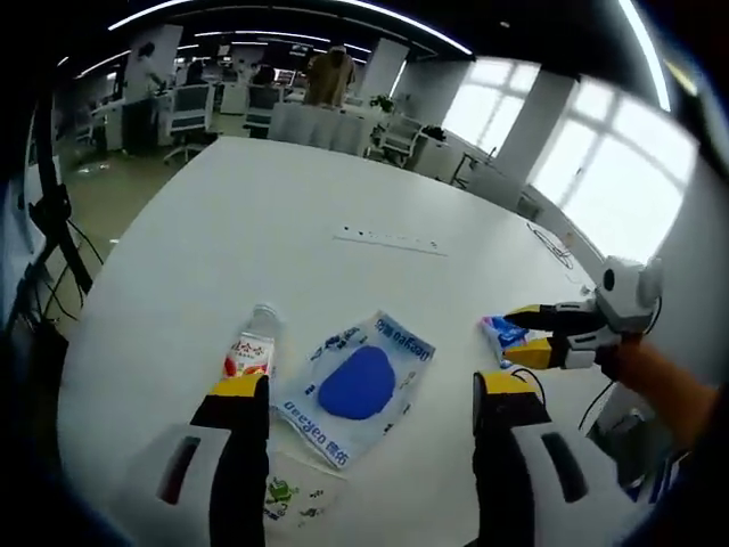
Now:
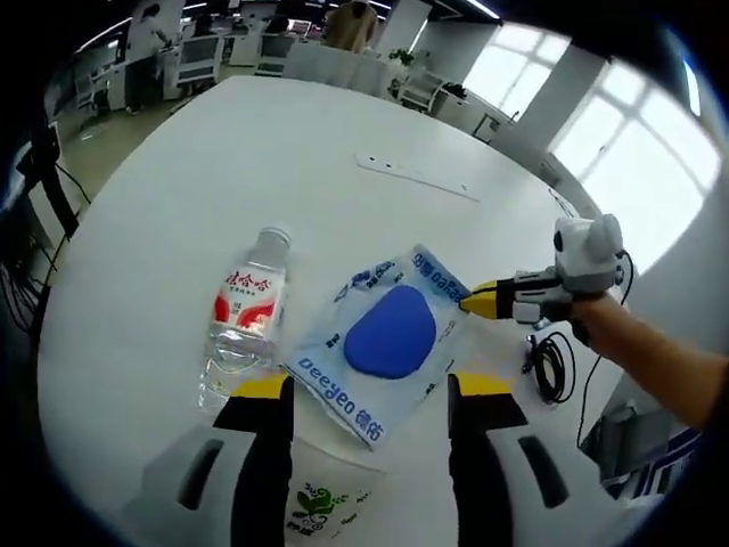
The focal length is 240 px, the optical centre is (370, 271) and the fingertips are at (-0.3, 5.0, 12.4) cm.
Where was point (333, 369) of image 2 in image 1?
[309, 410]
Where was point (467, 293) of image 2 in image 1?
[427, 346]
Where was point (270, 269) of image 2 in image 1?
[263, 338]
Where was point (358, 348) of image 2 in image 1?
[329, 395]
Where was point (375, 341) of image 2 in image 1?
[343, 390]
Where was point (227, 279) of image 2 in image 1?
[232, 347]
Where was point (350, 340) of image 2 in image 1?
[323, 389]
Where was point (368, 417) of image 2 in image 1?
[336, 447]
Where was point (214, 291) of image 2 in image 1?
[223, 355]
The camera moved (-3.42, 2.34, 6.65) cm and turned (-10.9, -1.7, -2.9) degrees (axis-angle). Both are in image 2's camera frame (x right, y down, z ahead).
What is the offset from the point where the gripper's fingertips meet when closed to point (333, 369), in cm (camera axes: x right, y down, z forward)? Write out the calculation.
In image 1: (309, 410)
Lens distortion: too large to triangulate
Depth ~ 17.8 cm
Right of the camera ~ -3.0 cm
Down from the camera ~ 7.8 cm
From the fingertips = (right, down, depth) - fingertips = (-3.0, 7.8, 17.8) - (-0.3, 5.0, 12.4) = (-2.7, 2.8, 5.4) cm
Between the fingers? no
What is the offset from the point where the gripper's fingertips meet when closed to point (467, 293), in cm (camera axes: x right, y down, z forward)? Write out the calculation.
In image 1: (427, 346)
Lens distortion: too large to triangulate
Depth ~ 26.5 cm
Right of the camera ~ 11.3 cm
Down from the camera ~ 2.6 cm
From the fingertips = (right, down, depth) - fingertips = (11.3, 2.6, 26.5) - (-0.3, 5.0, 12.4) = (11.6, -2.4, 14.1) cm
Between the fingers? no
